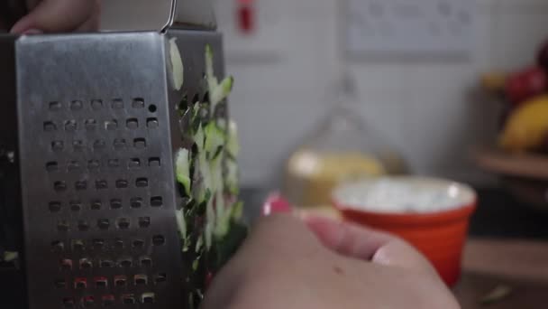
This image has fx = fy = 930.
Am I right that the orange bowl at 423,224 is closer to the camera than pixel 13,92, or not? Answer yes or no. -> no
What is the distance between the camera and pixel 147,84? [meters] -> 0.470
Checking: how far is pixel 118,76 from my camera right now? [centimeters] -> 47.0
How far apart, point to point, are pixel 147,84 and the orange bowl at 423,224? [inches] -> 11.0
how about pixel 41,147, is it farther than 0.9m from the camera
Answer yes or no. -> no
